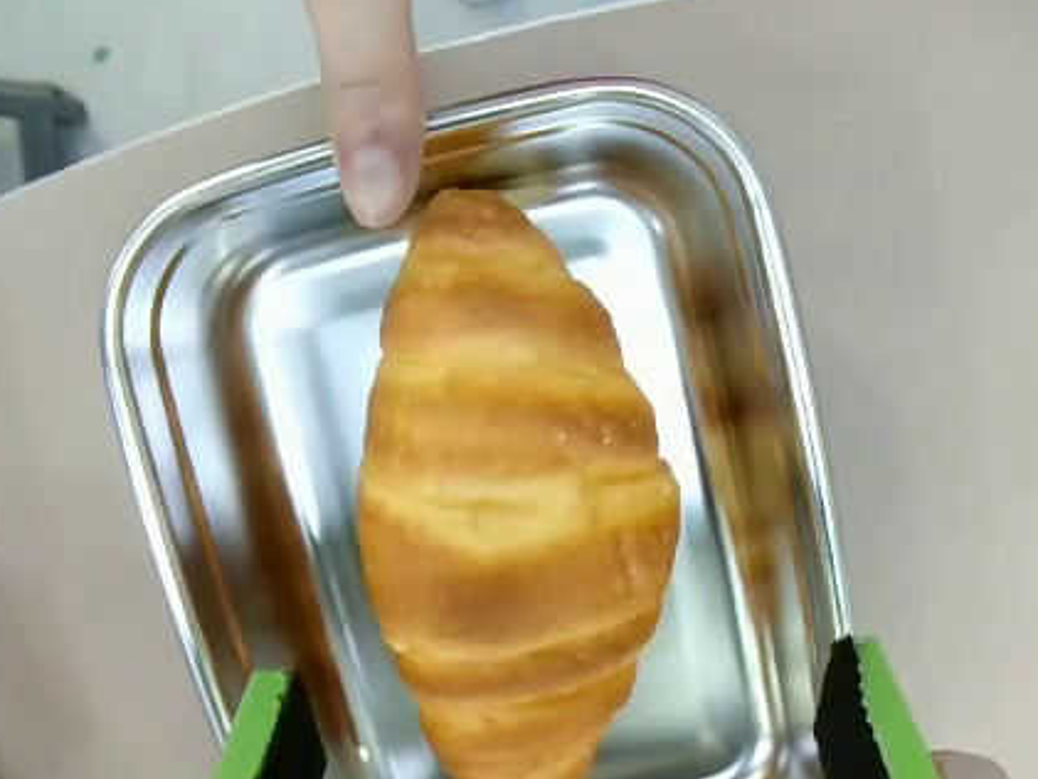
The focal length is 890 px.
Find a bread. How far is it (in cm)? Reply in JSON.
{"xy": [516, 504], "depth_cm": 17.1}
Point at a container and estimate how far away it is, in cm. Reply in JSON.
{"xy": [166, 454], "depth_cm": 17.4}
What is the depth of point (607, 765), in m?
0.228
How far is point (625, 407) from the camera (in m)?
0.179
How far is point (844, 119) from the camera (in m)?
0.201
